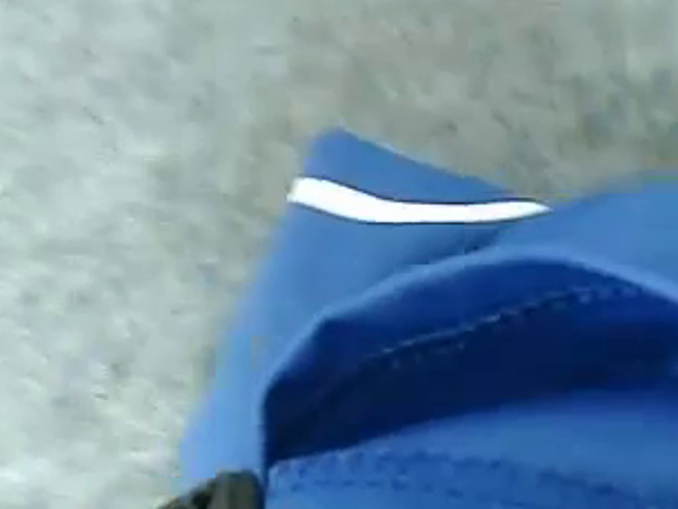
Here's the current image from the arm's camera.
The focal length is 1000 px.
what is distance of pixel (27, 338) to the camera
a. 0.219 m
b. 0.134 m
a
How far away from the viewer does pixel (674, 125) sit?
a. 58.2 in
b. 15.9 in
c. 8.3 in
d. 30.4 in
c
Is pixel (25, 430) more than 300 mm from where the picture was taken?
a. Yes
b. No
b
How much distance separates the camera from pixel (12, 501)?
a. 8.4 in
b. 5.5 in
a
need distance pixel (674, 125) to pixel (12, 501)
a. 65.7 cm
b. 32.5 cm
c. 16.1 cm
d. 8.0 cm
c
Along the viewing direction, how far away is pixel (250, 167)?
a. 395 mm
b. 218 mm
b
